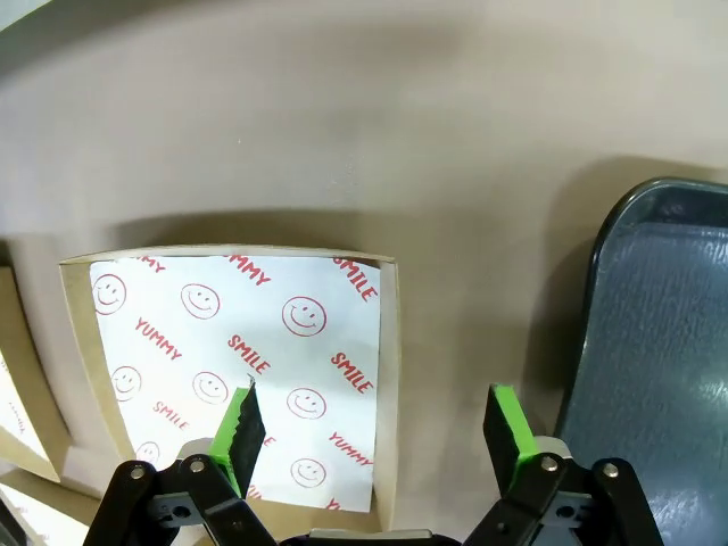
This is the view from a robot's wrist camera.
> Tell me how far into the scene the surface at x=108, y=100 sits, measured from the camera. Give it in millimetres.
136 millimetres
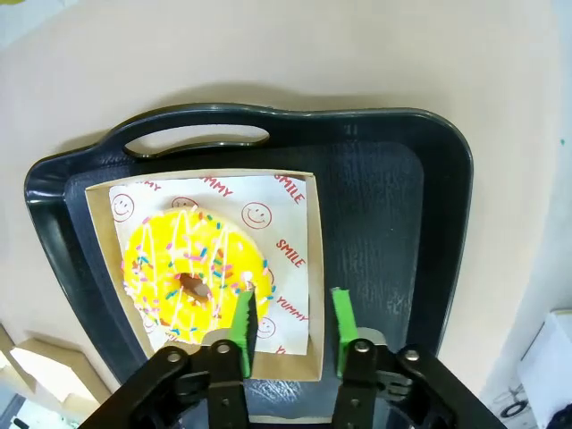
> Tell me how far into the scene the surface at x=407, y=131 sits, measured from the camera. Give it in millimetres.
151 millimetres
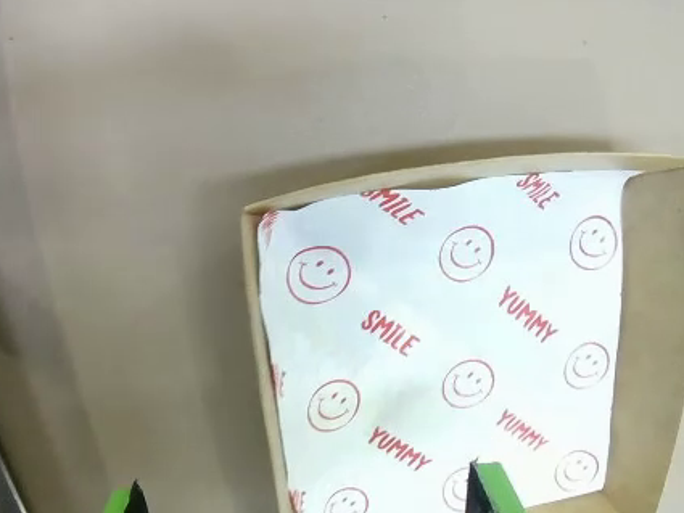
> Tell me how far into the scene the surface at x=129, y=53 sits, measured from the camera. Give it in millimetres.
144 millimetres
